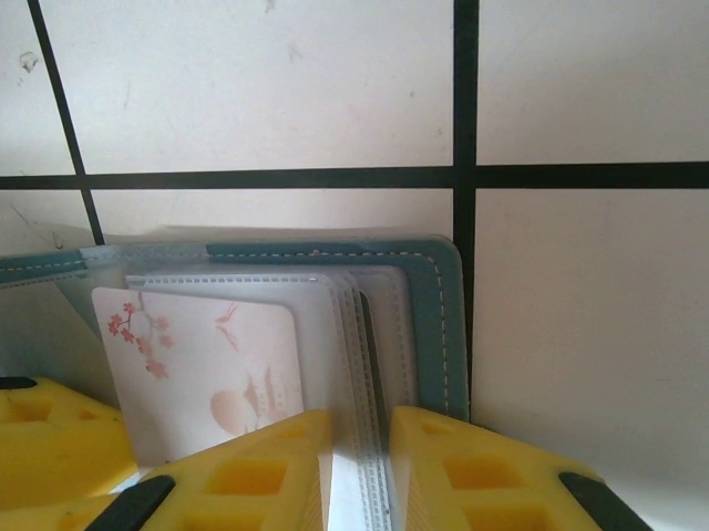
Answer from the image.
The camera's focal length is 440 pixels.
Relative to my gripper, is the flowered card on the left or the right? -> left
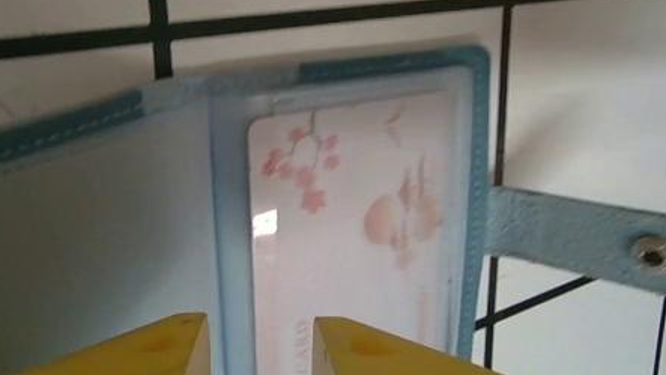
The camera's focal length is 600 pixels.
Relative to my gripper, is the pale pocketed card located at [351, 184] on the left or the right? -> right
